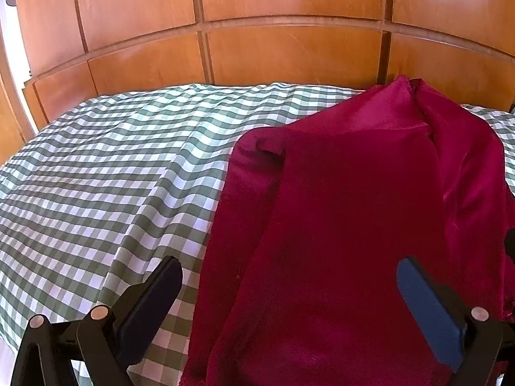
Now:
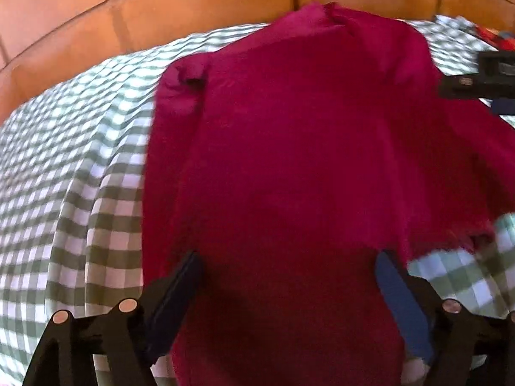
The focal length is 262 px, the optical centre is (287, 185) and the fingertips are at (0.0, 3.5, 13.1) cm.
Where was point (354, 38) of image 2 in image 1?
[432, 141]
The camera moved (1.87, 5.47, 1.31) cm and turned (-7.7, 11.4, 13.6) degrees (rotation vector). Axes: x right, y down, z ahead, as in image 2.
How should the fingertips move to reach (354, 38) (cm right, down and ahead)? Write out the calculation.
In image 1: (432, 141)
Lens distortion: too large to triangulate
Estimated depth ≈ 26.0 cm
Right of the camera ≈ 7.7 cm
Down from the camera ≈ -17.0 cm
Offset = (right, down, depth) − fingertips = (7.7, -17.0, 26.0) − (0.0, 3.5, 13.1) = (7.7, -20.5, 12.9) cm
Between the fingers? no
